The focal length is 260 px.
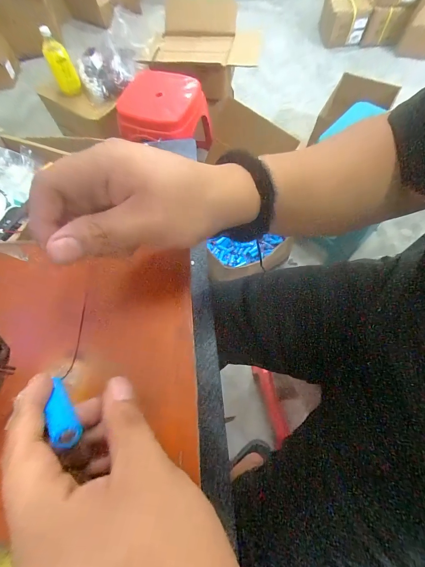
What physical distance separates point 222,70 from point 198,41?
0.666ft

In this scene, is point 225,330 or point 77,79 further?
point 77,79

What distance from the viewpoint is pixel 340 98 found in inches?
43.01

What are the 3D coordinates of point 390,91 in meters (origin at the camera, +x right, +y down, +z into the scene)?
(0.781, -0.842, 1.150)

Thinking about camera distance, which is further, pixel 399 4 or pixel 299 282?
pixel 399 4

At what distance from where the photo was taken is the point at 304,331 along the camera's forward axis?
49.2 cm

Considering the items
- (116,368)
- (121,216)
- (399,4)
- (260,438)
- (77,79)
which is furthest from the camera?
(399,4)

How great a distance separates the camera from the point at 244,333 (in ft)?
1.65

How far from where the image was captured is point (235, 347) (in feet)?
1.64

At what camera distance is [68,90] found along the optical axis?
39.15 inches

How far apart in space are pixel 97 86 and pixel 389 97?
123.9 cm

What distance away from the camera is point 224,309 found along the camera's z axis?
50.1 centimetres

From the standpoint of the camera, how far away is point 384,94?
115.2cm

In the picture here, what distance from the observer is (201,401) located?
290mm

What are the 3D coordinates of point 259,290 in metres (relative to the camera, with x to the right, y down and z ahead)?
(0.089, 0.014, 0.499)

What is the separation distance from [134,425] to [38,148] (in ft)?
1.41

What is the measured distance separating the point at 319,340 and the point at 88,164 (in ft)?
1.54

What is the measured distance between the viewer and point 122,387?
0.16 metres

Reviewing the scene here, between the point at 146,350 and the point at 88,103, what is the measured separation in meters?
1.20

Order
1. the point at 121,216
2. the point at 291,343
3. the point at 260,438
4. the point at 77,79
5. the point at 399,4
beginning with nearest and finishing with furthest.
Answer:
the point at 121,216
the point at 291,343
the point at 260,438
the point at 77,79
the point at 399,4

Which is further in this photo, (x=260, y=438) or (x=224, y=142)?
(x=224, y=142)

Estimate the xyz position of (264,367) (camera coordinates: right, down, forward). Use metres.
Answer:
(0.098, 0.156, 0.490)
